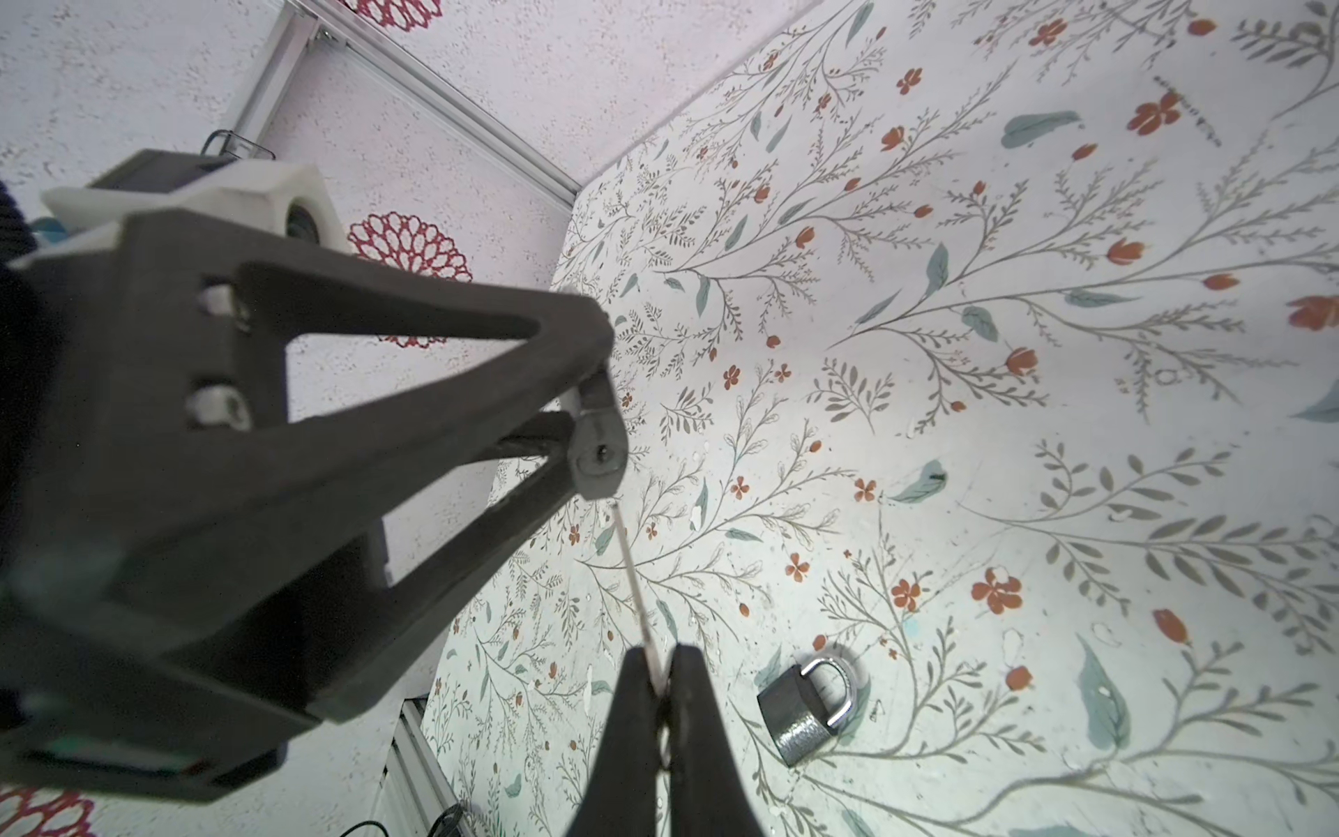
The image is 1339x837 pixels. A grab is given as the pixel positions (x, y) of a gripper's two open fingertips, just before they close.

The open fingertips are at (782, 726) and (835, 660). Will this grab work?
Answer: No

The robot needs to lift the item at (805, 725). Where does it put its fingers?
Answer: [[787, 646], [850, 769]]

